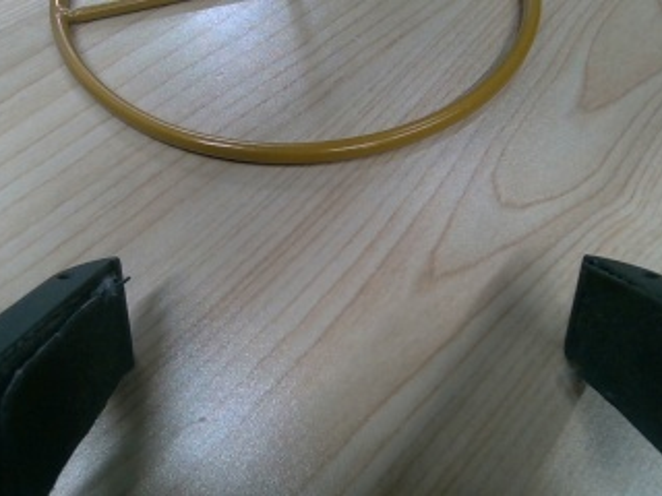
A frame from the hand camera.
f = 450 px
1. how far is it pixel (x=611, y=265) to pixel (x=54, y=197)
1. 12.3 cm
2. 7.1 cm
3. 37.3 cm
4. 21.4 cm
1
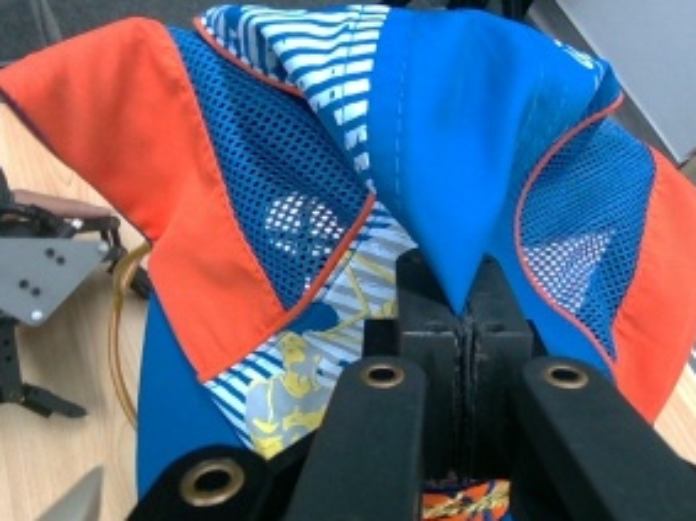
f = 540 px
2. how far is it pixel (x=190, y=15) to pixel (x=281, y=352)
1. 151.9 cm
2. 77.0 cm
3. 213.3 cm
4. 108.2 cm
1
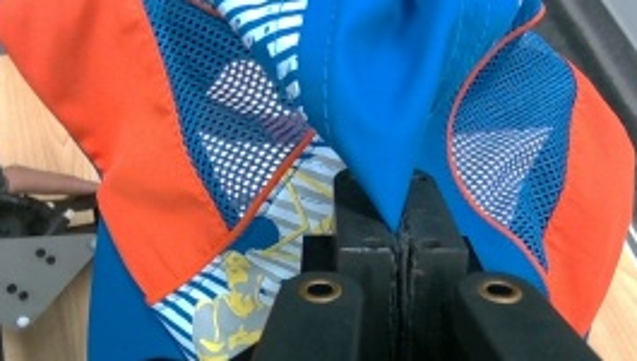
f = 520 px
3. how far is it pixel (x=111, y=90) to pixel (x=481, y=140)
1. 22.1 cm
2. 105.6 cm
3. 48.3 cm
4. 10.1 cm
4
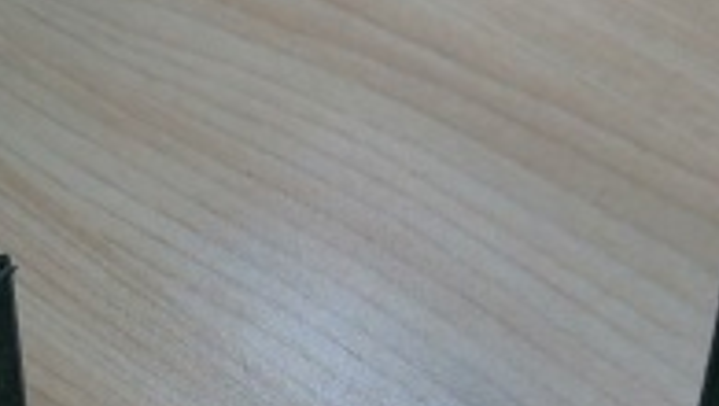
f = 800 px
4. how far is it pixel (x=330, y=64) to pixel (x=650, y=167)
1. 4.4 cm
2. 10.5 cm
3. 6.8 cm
3
